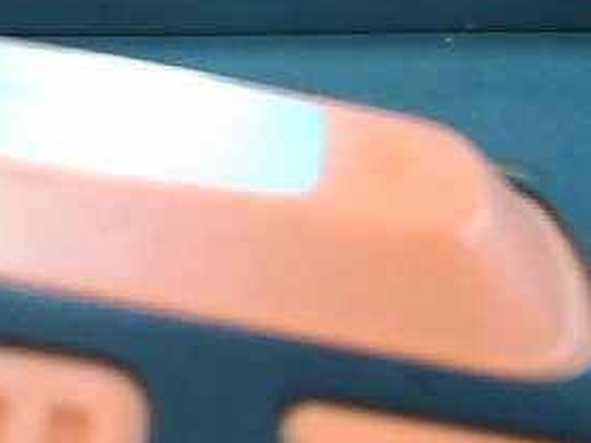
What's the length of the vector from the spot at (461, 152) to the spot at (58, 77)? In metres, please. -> 0.035 metres
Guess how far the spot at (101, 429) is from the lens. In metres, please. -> 0.059 metres
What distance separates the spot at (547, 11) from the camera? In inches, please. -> 27.2 inches
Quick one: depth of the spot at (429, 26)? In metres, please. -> 0.699 metres
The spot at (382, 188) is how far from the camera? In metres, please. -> 0.076 metres
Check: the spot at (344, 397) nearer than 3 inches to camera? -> Yes
